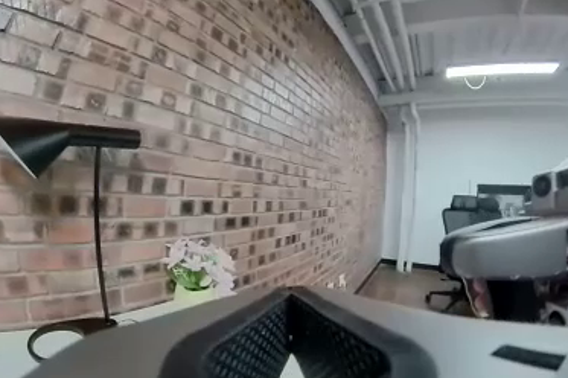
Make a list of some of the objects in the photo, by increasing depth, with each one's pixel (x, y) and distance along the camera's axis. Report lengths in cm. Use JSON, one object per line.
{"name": "potted pink flower", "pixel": [200, 272], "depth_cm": 54.5}
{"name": "black office chair", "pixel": [463, 211], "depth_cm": 201.8}

